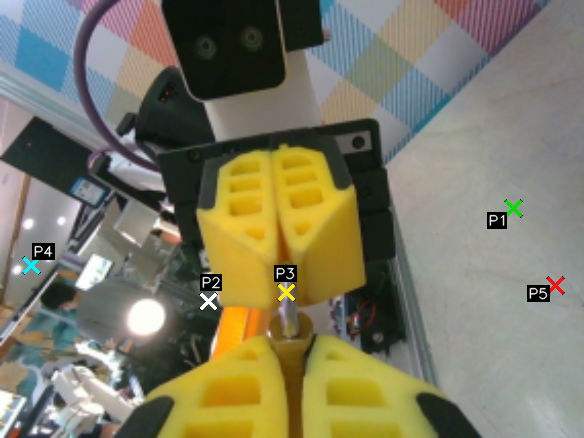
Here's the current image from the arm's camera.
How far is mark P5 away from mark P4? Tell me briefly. 180.8 in or so.
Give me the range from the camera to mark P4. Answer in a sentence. I'd say 149.2 in.
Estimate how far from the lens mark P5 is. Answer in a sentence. The camera is 12.2 in from mark P5.
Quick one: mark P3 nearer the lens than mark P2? Yep.
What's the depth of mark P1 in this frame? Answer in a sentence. It's 15.3 in away.
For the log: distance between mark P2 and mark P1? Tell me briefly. Approximately 132.0 in.
